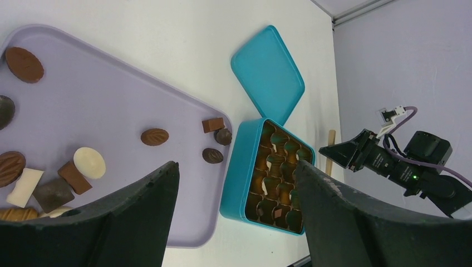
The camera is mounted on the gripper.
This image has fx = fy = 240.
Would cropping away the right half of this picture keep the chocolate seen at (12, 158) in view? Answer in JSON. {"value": "yes"}
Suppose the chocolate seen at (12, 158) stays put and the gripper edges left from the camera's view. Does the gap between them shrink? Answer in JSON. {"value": "yes"}
